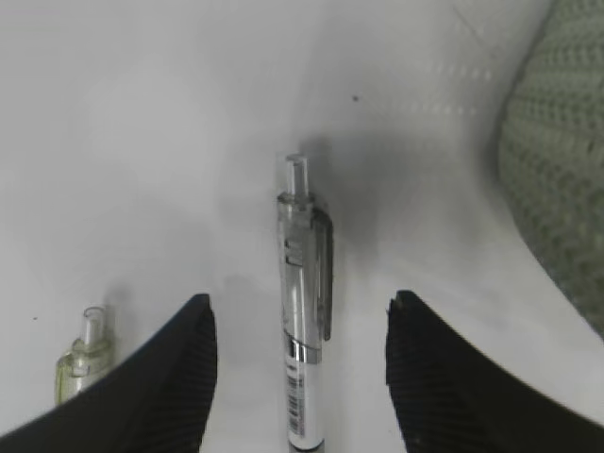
How far past the fingertips, in the pointing direction, is the grey pen located at (304, 310)?
Answer:
Estimated 1.1 cm.
Based on the wrist camera, what up or down move of the end effector aligns it with the grey pen located at (304, 310)?
Answer:
Go 1.0 cm down.
